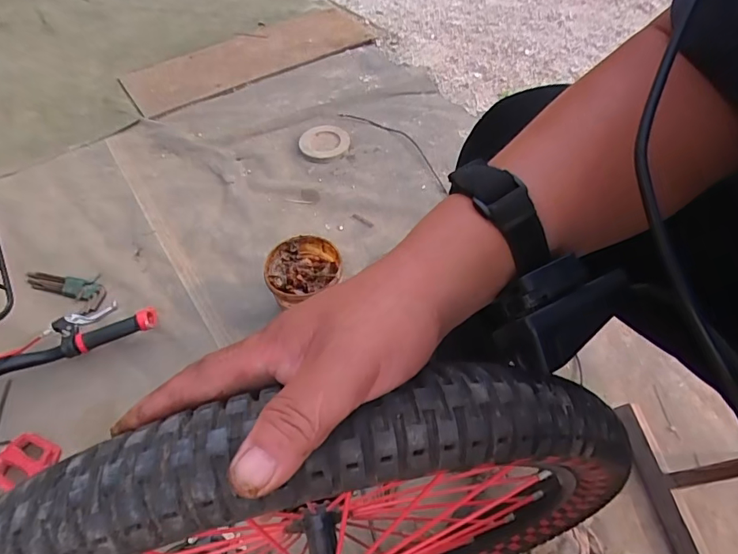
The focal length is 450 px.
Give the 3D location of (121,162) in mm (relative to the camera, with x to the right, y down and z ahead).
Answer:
(-604, -278, 1086)

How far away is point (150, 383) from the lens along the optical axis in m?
0.770

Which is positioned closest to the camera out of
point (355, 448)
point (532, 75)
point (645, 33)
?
point (355, 448)

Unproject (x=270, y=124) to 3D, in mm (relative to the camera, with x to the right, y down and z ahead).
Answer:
(-264, -408, 1198)

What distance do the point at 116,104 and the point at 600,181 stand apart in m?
1.317

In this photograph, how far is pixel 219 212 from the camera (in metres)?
0.966

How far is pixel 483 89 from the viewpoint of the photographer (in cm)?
122.3

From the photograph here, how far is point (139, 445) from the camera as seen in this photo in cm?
19.1

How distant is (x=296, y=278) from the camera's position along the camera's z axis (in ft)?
2.446

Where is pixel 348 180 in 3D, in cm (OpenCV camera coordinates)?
(-4.9, -22.5, 104.5)

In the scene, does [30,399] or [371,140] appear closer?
[30,399]

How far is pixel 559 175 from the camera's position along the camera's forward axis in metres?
0.240

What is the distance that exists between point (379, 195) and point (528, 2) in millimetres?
949

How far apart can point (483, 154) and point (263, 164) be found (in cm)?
78.7

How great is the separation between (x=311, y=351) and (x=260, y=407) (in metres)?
0.036

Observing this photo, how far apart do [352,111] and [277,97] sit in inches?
9.12

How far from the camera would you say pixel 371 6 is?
1512 mm

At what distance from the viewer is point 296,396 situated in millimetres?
173

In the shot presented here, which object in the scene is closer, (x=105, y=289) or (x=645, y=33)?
(x=645, y=33)

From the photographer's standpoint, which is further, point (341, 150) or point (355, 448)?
point (341, 150)

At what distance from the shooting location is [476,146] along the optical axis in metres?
0.389

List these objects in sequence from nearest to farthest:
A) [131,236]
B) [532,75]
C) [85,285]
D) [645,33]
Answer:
[645,33], [85,285], [131,236], [532,75]

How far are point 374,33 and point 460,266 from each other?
1.463 meters
